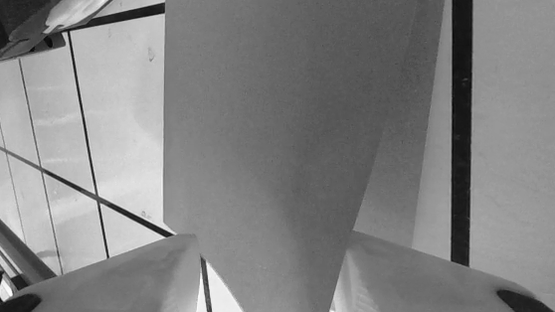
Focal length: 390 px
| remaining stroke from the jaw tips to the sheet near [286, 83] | 3.6cm |
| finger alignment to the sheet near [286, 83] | Right: 0.7cm; up: 2.8cm |
